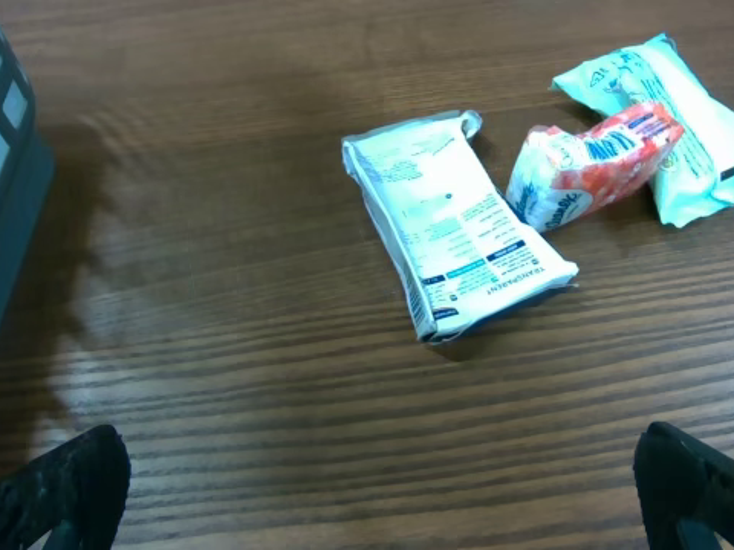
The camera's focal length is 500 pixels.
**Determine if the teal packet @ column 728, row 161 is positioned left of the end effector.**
No.

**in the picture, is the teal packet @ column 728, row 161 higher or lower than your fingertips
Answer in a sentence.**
The teal packet @ column 728, row 161 is higher in the picture.

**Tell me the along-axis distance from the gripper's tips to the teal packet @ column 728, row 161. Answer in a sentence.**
The approach-axis offset between the TCP and the teal packet @ column 728, row 161 is 174 millimetres.

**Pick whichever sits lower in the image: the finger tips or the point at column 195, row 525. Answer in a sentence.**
In the image, the point at column 195, row 525 appears lower than the finger tips.

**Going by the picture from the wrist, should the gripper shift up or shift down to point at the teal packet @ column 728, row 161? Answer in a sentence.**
To point straight at the teal packet @ column 728, row 161, the robot's hand shifts in its camera picture up.

